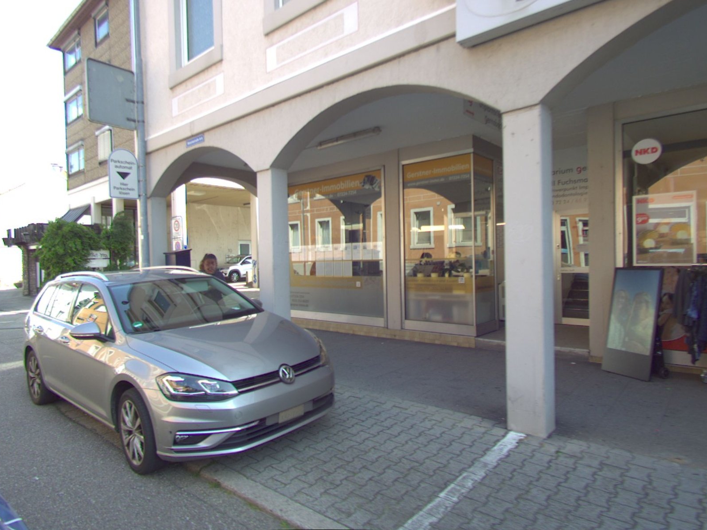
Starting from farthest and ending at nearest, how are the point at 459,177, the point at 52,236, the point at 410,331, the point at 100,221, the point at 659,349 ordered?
the point at 100,221 > the point at 52,236 > the point at 410,331 > the point at 459,177 > the point at 659,349

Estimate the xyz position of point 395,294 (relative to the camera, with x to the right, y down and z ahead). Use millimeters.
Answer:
(745, 512, 8027)

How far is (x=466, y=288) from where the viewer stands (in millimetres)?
7311

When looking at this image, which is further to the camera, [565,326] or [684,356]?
[565,326]

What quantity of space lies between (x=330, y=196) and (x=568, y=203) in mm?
4463

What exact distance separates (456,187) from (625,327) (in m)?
4.33

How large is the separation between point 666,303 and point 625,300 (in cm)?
49

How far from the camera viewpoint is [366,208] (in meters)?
12.4

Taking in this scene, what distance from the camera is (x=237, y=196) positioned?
21.9 m

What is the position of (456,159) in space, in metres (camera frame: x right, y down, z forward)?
(1.68, -1.68, 7.33)

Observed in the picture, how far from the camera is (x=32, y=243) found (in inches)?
820

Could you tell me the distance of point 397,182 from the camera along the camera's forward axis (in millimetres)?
7951

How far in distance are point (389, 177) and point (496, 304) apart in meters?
2.85

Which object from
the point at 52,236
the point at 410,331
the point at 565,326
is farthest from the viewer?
the point at 52,236

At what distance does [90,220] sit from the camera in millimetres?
23213

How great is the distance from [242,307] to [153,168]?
4183 millimetres

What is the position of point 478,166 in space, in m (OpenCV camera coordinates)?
(2.02, -1.56, 7.29)

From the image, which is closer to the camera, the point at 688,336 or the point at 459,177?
the point at 688,336

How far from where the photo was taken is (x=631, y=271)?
5.60 meters

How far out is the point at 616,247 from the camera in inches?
412

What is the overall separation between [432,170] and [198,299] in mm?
4386

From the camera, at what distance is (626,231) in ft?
37.2
